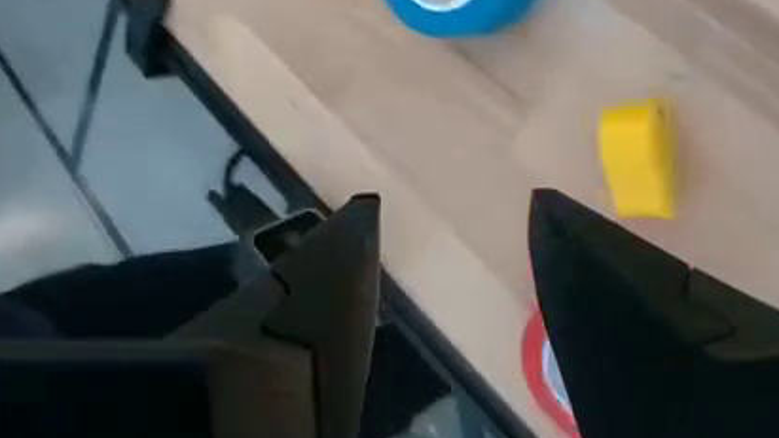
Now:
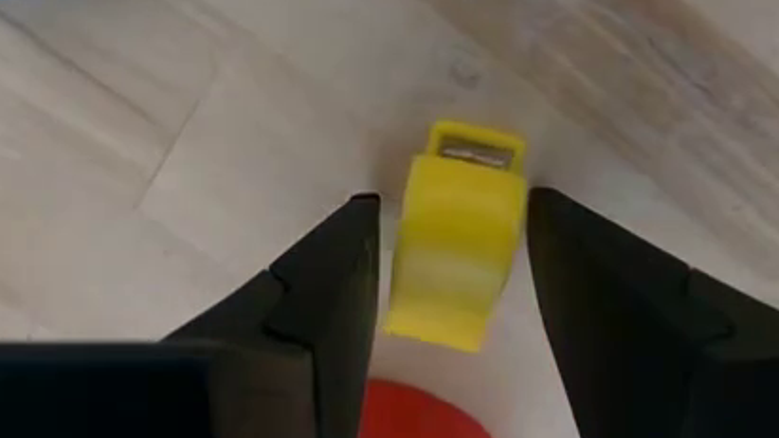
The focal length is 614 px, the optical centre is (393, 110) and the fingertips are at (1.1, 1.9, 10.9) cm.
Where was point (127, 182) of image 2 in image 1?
[502, 135]
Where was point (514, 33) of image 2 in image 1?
[704, 54]
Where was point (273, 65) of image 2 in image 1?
[583, 75]
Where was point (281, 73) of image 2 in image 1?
[586, 78]
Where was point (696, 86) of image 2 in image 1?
out of view
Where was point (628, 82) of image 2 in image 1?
[768, 76]
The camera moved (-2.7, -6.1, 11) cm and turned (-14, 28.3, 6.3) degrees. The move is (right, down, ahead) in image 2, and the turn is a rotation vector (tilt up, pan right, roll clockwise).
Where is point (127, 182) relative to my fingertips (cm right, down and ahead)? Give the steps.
In image 1: (502, 135)
Lens distortion: small
Corrected for the turn = (502, 135) rotated by (14, -28.3, -6.3) degrees = (182, -17)
Disparity in y = -17 - 182 = -199 px
Pixels from centre = -17 - 110 = -127 px
Depth = (focal length * move down - pixels from centre * move ahead) / disparity = (614 * (-6.1) - (-127) * 11) / (-199) = (-3745.4 - (-1397)) / (-199) = -2348.4 / (-199) = 11.8 cm
Right of the camera = (x - centre x) * depth / focal length = (127 - 393) * 11.8 / 614 = -5.1 cm
Down from the camera = (y - centre y) * depth / focal length = (182 - 110) * 11.8 / 614 = 1.4 cm
Offset = (right, down, depth) - fingertips = (-5.1, 1.4, 11.8) - (1.1, 1.9, 10.9) = (-6.2, -0.5, 0.9) cm
Would the fingertips close on that exact spot? no
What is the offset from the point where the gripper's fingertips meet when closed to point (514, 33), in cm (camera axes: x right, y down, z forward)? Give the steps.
In image 1: (704, 54)
Lens distortion: small
Corrected for the turn = (704, 54) rotated by (14, -28.3, -6.3) degrees = (369, -108)
Disparity in x = 369 - 514 = -145 px
Pixels from centre = 369 - 393 = -24 px
Depth = (focal length * move right - pixels from centre * move ahead) / disparity = (614 * (-2.7) - (-24) * 11) / (-145) = (-1657.8 - (-264)) / (-145) = -1393.8 / (-145) = 9.6 cm
Right of the camera = (x - centre x) * depth / focal length = (514 - 393) * 9.6 / 614 = 1.9 cm
Down from the camera = (y - centre y) * depth / focal length = (33 - 110) * 9.6 / 614 = -1.2 cm
Offset = (right, down, depth) - fingertips = (1.9, -1.2, 9.6) - (1.1, 1.9, 10.9) = (0.8, -3.1, -1.3) cm
Would the fingertips close on that exact spot? no
